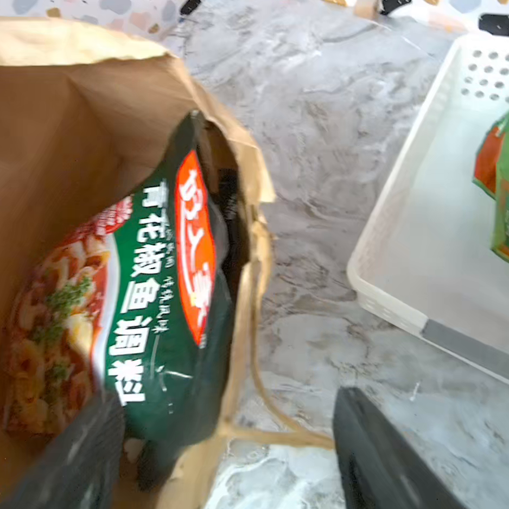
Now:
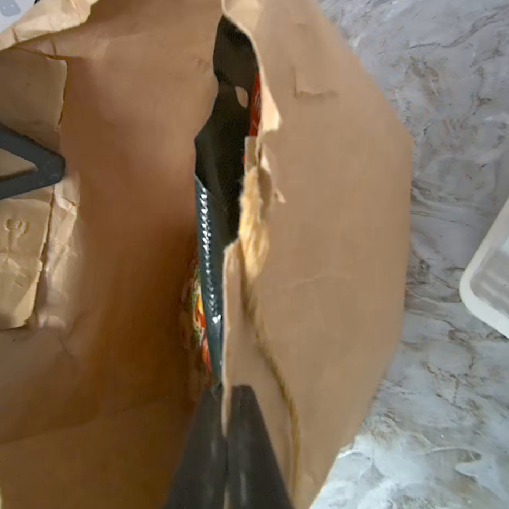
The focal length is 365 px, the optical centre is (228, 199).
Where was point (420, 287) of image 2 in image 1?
[321, 290]
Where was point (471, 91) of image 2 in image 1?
[352, 127]
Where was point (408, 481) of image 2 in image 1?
[320, 477]
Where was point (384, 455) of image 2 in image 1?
[297, 456]
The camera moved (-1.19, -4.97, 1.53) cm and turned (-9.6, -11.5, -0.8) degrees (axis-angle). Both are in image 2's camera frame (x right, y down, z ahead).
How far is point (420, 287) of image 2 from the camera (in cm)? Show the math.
Match in image 1: (321, 290)
Lens distortion: small, but non-square pixels can throw off triangulation
Depth ≈ 34.4 cm
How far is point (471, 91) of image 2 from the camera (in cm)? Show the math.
Match in image 1: (352, 127)
Lens distortion: small, but non-square pixels can throw off triangulation
Depth ≈ 39.0 cm
